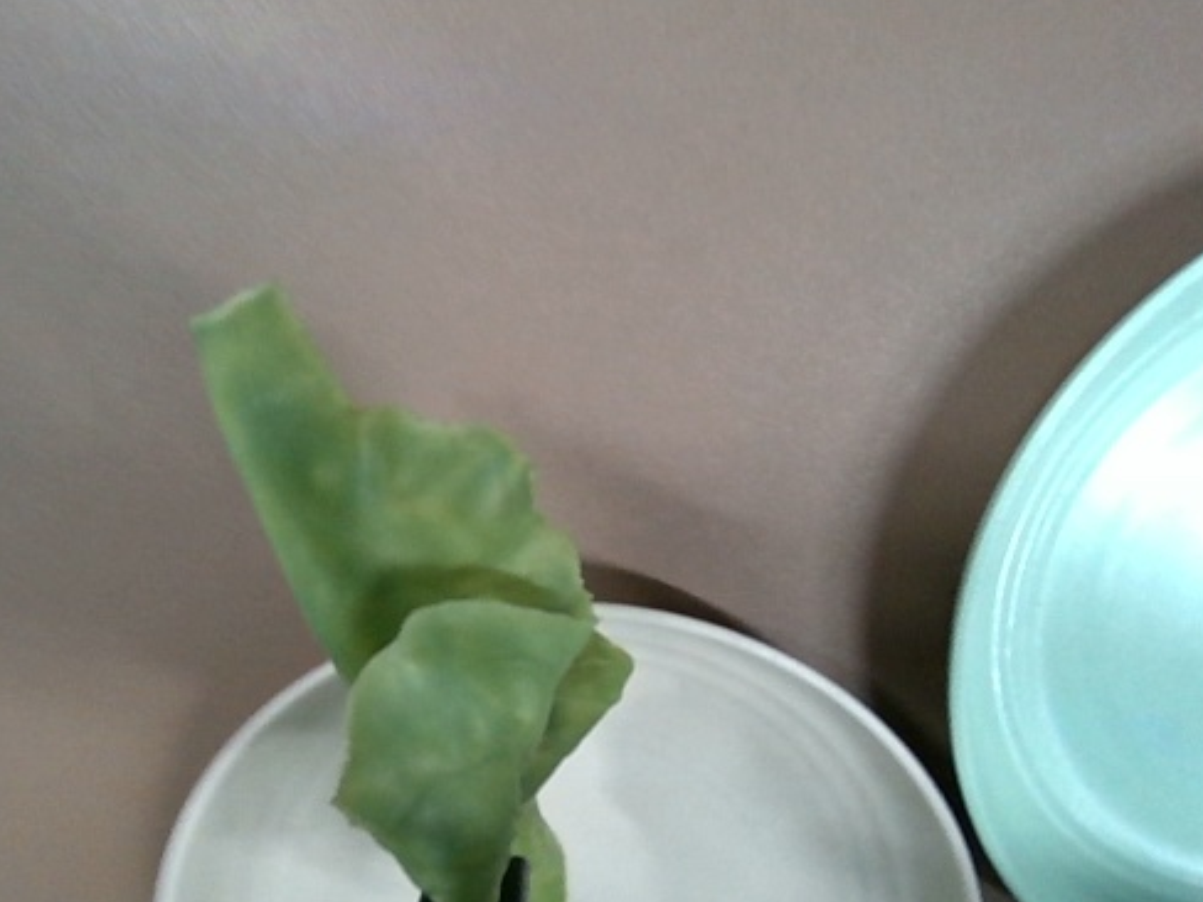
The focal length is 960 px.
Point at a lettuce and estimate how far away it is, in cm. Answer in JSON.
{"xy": [440, 592], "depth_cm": 14.0}
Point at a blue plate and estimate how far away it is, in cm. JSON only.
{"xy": [1135, 641], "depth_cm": 21.3}
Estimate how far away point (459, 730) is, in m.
0.129
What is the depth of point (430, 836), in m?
0.127
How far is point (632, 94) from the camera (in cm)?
19.3
